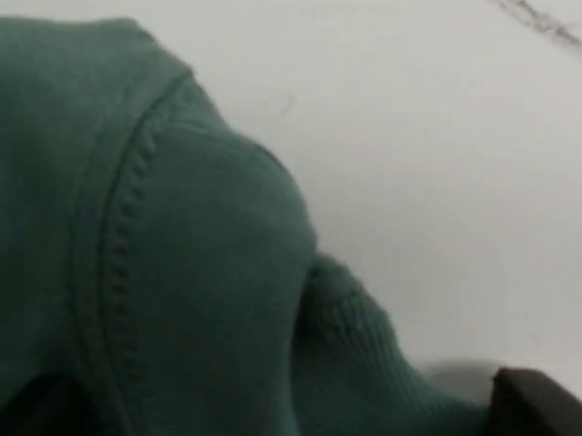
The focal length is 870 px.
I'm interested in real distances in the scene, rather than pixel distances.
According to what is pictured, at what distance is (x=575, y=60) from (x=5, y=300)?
0.08m

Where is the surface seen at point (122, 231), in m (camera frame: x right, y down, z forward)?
(-0.021, 0.002, 0.105)

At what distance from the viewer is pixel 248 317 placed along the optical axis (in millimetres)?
105

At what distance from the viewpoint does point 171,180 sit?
106 millimetres

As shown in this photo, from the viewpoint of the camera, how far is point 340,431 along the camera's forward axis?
0.11 metres

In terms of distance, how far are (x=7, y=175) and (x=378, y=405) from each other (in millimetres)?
56

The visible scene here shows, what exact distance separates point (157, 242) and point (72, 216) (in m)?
0.01

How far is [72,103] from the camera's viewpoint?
0.11 metres

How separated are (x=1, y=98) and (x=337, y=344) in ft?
0.18

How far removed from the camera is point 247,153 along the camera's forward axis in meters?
0.11

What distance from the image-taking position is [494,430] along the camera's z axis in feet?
0.37

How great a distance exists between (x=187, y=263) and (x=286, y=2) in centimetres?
3.9

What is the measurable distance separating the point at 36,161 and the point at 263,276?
0.03 metres

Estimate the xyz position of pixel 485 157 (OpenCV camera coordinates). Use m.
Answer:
(0.026, -0.008, 0.116)

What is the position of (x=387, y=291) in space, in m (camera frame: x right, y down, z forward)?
(0.013, 0.010, 0.119)

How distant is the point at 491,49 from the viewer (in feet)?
0.38

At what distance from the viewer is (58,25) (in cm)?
12.1

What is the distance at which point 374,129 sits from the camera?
11.8 centimetres
